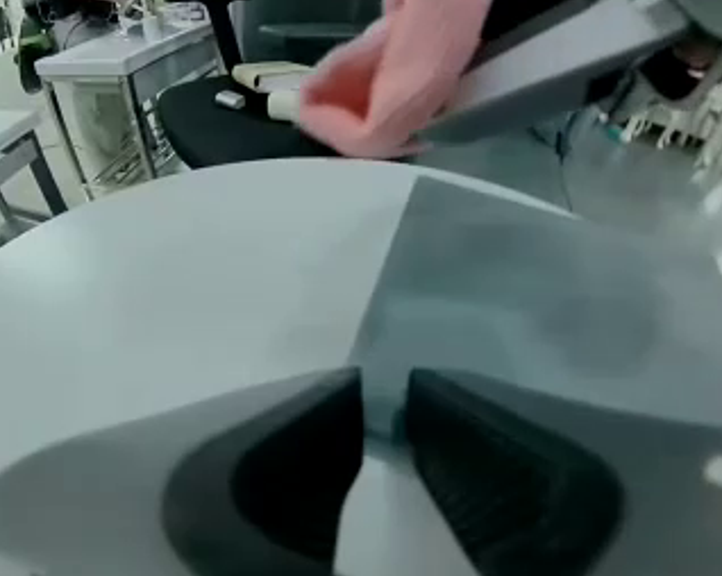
Along the camera's viewing axis, the grey notebook at column 577, row 302 is 15.6 centimeters out.
As far as I can tell, the spot at pixel column 636, row 157 is 208.7 centimeters from the camera.
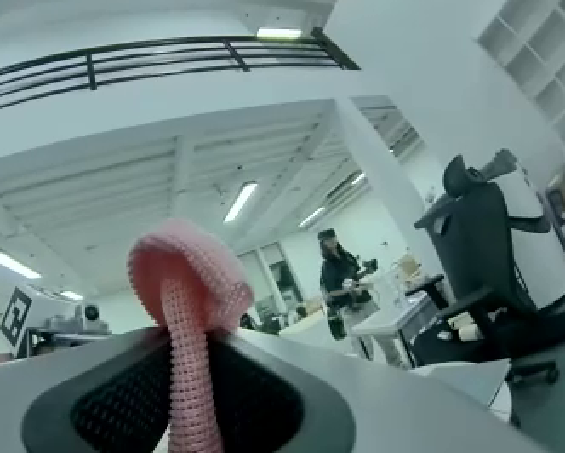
Along the camera's viewing axis, the spot at pixel column 39, row 317 is 18.3 centimeters out.
As far as I can tell, the spot at pixel column 38, row 103 is 125.9 centimeters from the camera.
